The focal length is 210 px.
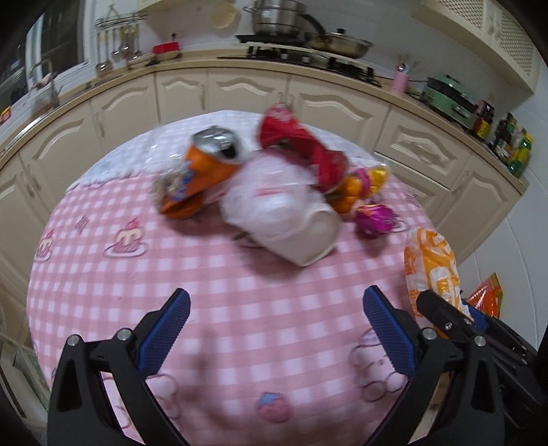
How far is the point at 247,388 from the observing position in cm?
11.4

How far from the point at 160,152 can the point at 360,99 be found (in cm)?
70.8

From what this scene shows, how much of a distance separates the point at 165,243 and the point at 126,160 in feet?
0.667

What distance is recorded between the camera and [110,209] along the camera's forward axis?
0.659 ft

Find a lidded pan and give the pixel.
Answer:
[342,43]

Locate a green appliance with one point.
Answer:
[449,97]

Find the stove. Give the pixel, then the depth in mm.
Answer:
(308,57), 659 mm

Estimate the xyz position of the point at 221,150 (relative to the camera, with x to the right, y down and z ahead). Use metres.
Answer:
(-0.045, -0.065, 0.161)

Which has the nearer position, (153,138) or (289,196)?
(289,196)

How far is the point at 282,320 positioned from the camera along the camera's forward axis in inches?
5.93

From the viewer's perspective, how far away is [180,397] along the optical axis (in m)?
0.101

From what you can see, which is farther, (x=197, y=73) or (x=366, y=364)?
(x=197, y=73)

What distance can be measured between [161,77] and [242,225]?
4.058 ft

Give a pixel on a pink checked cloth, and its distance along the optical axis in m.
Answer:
[212, 281], 0.166 m

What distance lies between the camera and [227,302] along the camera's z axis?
0.156m

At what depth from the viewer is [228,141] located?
6.77 inches

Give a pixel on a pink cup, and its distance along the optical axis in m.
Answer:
[400,80], 0.751 m

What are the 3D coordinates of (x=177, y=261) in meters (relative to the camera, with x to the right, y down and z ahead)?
(-0.087, 0.028, 0.173)

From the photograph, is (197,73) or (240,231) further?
(197,73)

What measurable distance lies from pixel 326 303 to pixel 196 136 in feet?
0.586

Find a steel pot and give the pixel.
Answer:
(277, 17)

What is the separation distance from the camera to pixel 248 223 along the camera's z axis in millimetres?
144

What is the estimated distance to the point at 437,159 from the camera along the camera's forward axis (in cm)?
63.7
